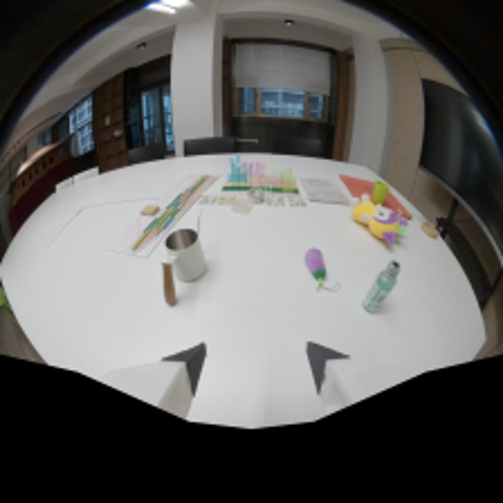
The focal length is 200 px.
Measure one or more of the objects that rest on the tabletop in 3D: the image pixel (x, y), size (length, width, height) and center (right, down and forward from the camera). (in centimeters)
purple eggplant toy: [315, 263], [8.4, 3.4, 3.1], [14.1, 3.6, 40.7] cm

